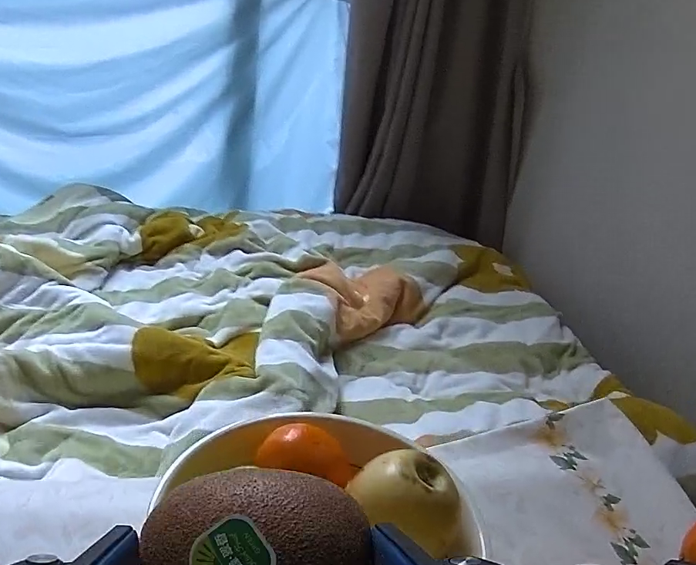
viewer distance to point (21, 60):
119.7 cm
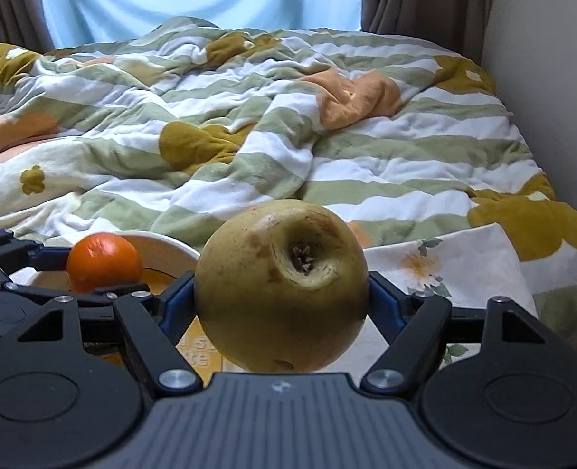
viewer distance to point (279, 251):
10.6 cm
